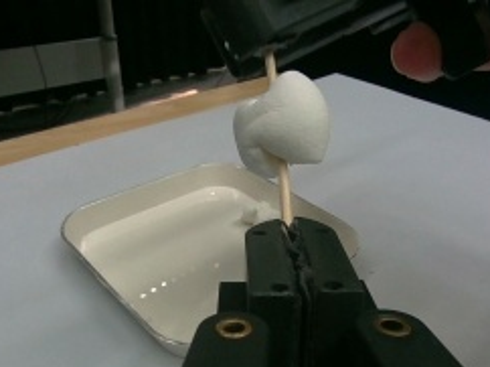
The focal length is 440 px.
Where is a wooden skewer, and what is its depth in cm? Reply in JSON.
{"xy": [270, 55], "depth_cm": 12.2}
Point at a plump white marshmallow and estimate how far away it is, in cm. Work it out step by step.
Location: (282, 126)
Edge pixels: (236, 138), (327, 109)
Span in the image = sqrt((327 - 236)^2 + (138 - 109)^2) = 96 px
True span ≈ 2.7 cm
Distance from the camera = focal length * true span / span in the image = 440 * 2.7 / 96 = 12.4 cm
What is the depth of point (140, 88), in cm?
235.2
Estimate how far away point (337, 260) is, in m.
0.088
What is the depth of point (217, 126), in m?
0.461
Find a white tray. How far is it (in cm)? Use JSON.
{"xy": [156, 238], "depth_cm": 30.0}
